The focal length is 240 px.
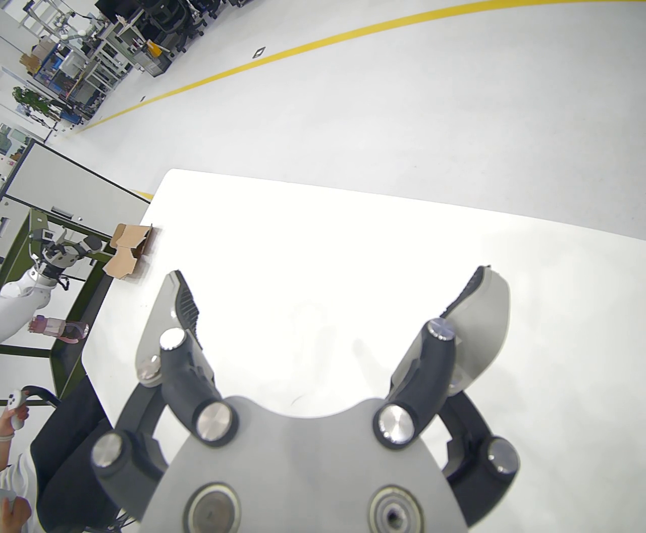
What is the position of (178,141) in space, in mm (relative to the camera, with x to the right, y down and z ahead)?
(-1272, -1059, 2205)

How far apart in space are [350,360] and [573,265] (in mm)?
251

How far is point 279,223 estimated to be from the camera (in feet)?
1.37

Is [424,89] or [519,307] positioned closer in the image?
[519,307]

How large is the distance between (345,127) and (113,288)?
1.26m

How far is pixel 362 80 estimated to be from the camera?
137.9cm

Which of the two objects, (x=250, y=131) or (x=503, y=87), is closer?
(x=503, y=87)

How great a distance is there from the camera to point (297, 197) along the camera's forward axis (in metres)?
0.41

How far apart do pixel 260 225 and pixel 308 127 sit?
4.101ft

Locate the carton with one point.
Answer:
(128,250)

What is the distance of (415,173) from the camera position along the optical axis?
101.1 cm

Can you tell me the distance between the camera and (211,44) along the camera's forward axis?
2911mm

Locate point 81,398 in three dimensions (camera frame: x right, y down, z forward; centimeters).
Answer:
(-65.3, 40.4, 61.5)

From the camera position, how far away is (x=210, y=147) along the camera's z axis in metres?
1.91

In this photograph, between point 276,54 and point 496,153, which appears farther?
point 276,54

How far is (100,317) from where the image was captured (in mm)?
626

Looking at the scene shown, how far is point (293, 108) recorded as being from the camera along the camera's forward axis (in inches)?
62.76

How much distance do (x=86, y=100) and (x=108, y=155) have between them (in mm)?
1983
